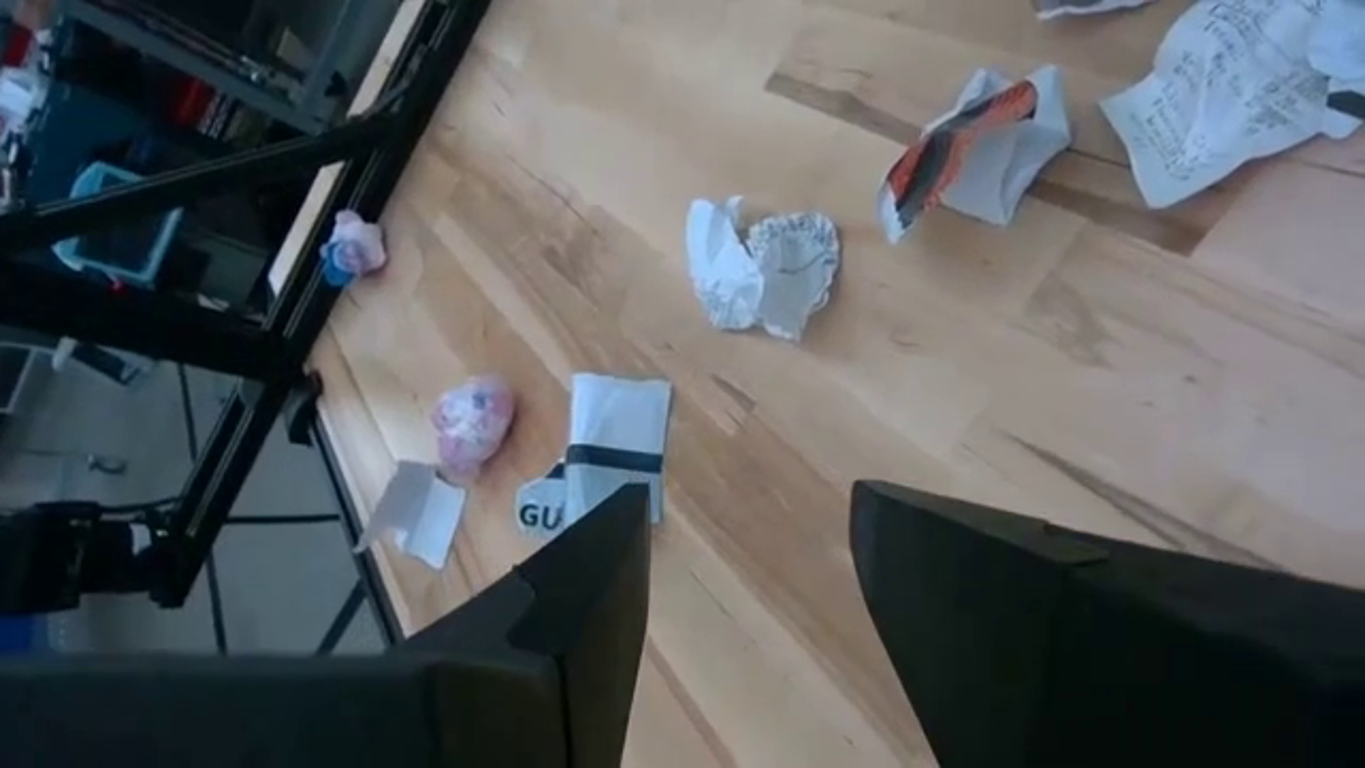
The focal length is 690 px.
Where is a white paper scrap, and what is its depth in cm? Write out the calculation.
Pixel: (419, 510)
Endpoints: (381, 502), (453, 538)
Apparent span = √((453 − 381)² + (538 − 502)²) = 80 px
Real span ≈ 4.6 cm
Depth = focal length × real span / apparent span = 690 × 4.6 / 80 = 39.7 cm
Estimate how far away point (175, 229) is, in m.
2.072
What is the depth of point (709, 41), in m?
0.359
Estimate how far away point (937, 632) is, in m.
0.078
